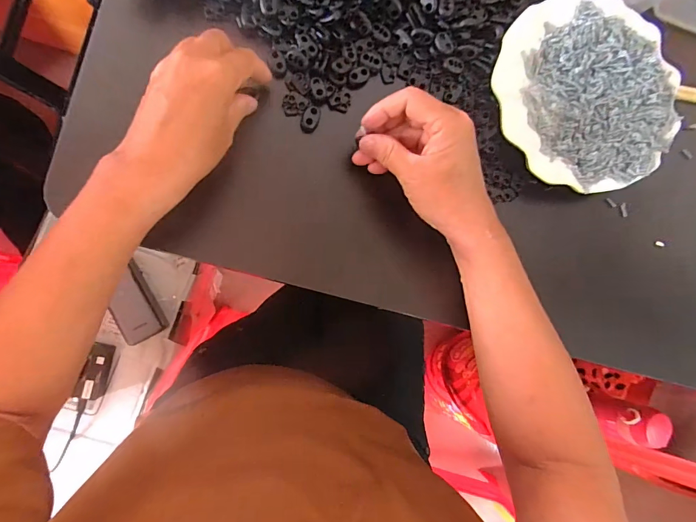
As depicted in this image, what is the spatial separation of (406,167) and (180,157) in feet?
0.551

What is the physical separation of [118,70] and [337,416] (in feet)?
1.247

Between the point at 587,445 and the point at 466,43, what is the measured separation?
365mm

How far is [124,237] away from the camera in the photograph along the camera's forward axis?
0.840ft

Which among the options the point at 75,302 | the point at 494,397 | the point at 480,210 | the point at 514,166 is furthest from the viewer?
the point at 514,166

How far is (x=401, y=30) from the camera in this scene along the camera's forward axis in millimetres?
379

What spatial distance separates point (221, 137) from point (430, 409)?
3.256ft

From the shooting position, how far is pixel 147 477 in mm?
214

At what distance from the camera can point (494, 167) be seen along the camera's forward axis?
1.294 feet

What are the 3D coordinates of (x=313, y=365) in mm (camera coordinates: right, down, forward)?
(-46, 137, 501)

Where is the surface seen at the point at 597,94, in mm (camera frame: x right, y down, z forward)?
(233, -155, 409)

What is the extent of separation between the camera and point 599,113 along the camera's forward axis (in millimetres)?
406

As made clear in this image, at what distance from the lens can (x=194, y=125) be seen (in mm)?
266

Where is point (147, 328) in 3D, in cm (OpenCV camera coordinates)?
(-29.0, 9.7, 54.0)

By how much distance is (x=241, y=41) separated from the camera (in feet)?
1.182

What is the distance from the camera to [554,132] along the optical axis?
40.4cm

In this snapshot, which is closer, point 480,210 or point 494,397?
point 480,210

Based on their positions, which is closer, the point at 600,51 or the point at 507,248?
the point at 507,248

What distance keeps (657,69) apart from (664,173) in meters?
0.361

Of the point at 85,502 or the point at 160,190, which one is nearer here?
the point at 85,502

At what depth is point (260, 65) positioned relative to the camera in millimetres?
325

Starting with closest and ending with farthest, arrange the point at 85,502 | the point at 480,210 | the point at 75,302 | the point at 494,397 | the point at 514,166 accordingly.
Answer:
the point at 85,502 → the point at 75,302 → the point at 480,210 → the point at 494,397 → the point at 514,166

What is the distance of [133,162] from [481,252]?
257 mm
